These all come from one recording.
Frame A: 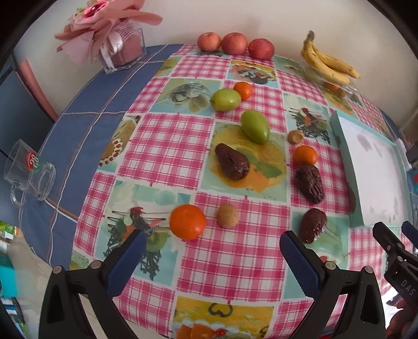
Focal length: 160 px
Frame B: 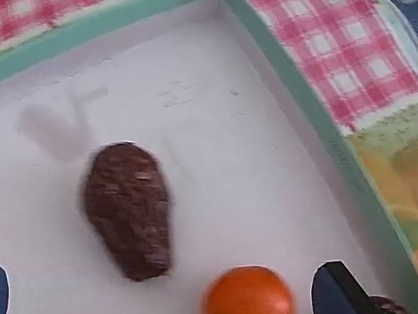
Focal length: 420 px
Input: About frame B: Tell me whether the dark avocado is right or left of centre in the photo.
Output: left
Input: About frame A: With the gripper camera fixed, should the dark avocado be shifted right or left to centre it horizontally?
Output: left
